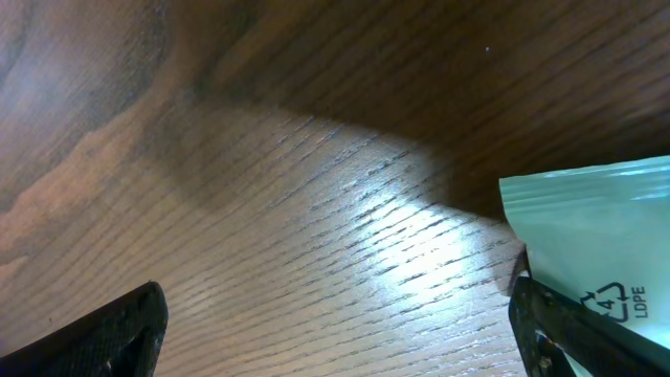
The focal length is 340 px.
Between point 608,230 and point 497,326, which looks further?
point 497,326

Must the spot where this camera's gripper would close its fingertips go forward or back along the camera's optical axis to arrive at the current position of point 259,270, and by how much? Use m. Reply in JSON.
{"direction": "forward", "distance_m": 0.026}

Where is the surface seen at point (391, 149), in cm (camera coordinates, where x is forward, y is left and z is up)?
(9.0, -1.6, 1.0)

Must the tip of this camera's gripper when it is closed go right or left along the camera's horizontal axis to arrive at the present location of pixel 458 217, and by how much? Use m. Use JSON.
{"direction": "right", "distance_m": 0.035}

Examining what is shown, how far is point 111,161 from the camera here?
0.118m

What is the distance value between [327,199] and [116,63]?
2.96 inches

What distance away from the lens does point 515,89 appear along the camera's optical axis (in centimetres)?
7.7

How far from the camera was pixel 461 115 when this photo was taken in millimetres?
82

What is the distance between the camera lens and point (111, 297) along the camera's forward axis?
0.153m

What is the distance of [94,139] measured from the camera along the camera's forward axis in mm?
116

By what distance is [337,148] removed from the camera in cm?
9.4

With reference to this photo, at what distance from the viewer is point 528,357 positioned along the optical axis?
8.7 cm

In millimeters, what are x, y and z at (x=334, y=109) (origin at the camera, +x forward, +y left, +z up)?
(90, -1, 20)

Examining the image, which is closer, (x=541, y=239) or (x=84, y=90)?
(x=541, y=239)

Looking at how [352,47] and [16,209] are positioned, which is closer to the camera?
[352,47]

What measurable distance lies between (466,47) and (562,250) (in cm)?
5.2

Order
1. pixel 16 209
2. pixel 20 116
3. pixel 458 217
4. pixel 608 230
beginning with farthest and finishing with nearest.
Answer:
pixel 16 209
pixel 20 116
pixel 458 217
pixel 608 230

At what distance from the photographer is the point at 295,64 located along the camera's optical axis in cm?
8.7

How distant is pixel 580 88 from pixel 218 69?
8.9 cm

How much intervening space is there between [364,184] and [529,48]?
0.050 m

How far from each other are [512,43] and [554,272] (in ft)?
0.180

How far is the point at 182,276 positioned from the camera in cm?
13.4

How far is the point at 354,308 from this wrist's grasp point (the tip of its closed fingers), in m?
0.025

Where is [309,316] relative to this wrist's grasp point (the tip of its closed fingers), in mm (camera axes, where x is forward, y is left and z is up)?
(30, 8, -13)

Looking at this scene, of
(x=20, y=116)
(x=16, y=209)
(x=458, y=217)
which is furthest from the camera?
(x=16, y=209)

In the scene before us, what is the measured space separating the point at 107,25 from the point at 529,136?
4.62 inches

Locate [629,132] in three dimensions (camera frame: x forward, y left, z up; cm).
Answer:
(7.4, -6.6, 1.2)
